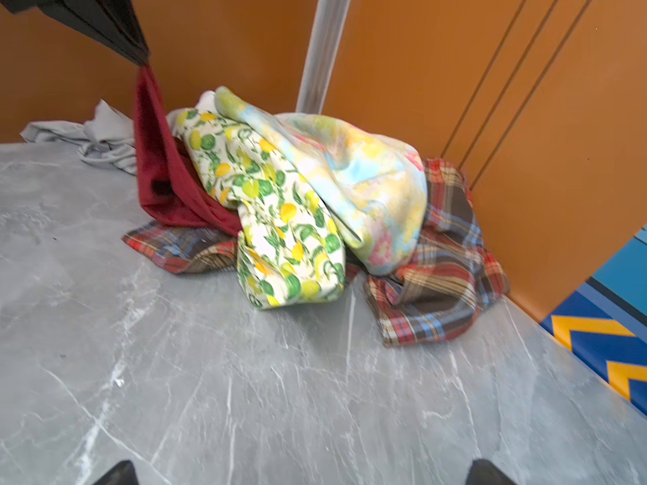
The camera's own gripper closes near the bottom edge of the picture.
(1) Tool tip moves 50 cm along its heading. Still short of the red-brown plaid cloth near (427, 302) afterwards? Return JSON.
Solution: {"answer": false}
(2) What depth does the camera see the lemon-print cloth near (291, 259) at? Use centimetres. Return JSON.
Solution: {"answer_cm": 35.4}
(3) What lateral correction lines the TCP up with the red-brown plaid cloth near (427, 302)? Use centimetres. Return JSON. Count right as positive.
Solution: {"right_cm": 15.1}
